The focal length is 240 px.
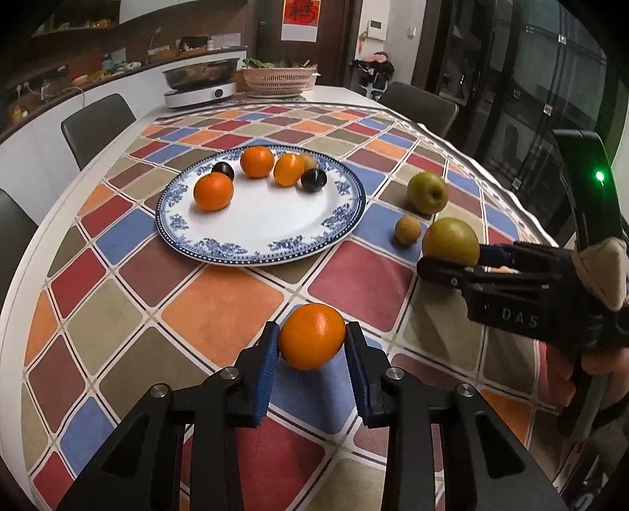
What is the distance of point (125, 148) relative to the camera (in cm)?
36.1

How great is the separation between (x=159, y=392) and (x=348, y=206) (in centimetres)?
21.3

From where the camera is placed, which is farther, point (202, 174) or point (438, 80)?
point (438, 80)

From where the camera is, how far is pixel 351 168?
0.309 m

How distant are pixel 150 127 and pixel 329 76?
7.014 feet

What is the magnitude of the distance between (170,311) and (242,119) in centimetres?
46.5

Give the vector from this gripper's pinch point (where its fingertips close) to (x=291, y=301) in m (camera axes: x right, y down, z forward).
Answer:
(-0.014, -0.011, 0.037)

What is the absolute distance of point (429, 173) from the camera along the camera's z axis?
0.757 feet

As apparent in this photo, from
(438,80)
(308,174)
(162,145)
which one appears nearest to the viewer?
(308,174)

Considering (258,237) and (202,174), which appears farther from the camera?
(202,174)

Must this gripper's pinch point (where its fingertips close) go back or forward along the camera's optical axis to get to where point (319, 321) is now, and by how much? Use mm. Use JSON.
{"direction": "back", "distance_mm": 24}

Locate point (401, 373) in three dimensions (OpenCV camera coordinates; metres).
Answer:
(0.031, 0.037, 0.074)

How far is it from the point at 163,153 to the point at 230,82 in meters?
0.469

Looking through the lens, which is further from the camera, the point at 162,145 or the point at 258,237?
the point at 162,145

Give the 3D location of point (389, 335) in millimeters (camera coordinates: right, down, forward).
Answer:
(53, 47, 155)

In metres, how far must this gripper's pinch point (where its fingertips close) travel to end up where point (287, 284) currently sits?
0.054

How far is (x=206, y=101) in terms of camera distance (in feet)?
1.811

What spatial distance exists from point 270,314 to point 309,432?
8.1cm

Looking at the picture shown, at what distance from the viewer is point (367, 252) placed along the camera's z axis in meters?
0.205

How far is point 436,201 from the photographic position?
23.1cm

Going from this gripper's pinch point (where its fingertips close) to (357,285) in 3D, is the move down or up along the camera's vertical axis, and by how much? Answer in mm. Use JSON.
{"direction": "up", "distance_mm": 21}

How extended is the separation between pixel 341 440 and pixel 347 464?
0.016m

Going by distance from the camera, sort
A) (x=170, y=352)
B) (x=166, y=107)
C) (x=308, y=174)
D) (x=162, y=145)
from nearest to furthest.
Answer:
(x=170, y=352) → (x=308, y=174) → (x=162, y=145) → (x=166, y=107)

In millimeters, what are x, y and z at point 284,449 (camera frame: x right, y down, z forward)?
(-15, 99, 104)

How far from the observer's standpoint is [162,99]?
1249mm

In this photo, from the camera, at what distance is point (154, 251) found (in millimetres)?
186

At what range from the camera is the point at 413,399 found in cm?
6.2
